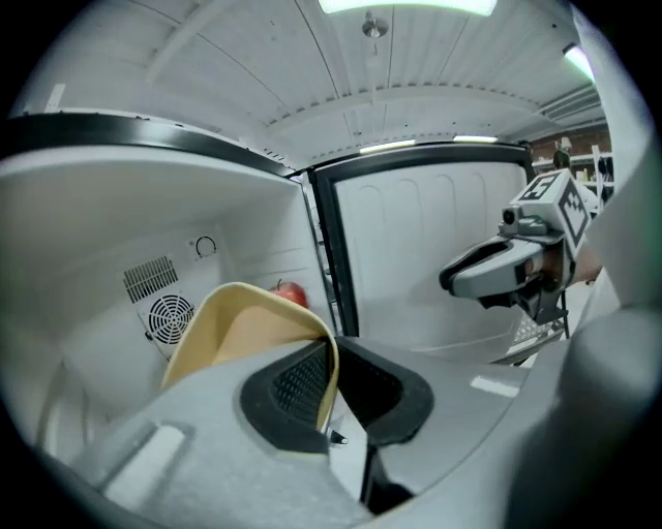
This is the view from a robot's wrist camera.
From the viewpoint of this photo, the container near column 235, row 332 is 12cm away.
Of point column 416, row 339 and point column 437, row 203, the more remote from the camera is point column 416, row 339.
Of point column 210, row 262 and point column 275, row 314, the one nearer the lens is point column 275, row 314.
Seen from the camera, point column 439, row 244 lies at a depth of 23cm.
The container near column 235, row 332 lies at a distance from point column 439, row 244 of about 30cm.
